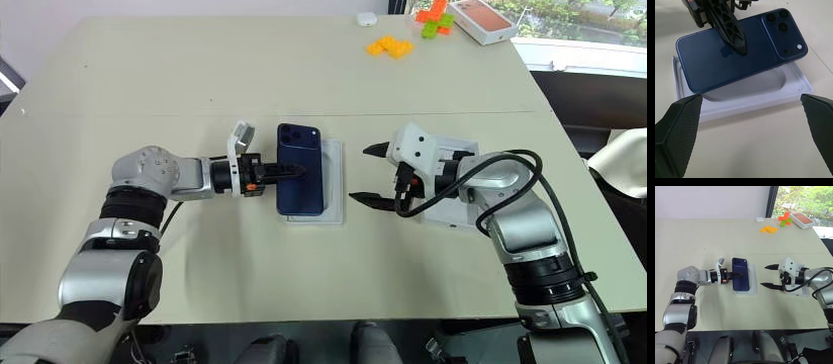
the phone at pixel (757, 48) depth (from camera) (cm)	17.5
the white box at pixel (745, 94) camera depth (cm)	18.9
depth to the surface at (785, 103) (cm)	19.4
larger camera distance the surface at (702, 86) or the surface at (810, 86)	surface at (810, 86)
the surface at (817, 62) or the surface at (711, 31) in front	surface at (711, 31)
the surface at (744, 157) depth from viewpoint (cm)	14.9
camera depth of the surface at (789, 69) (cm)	23.0
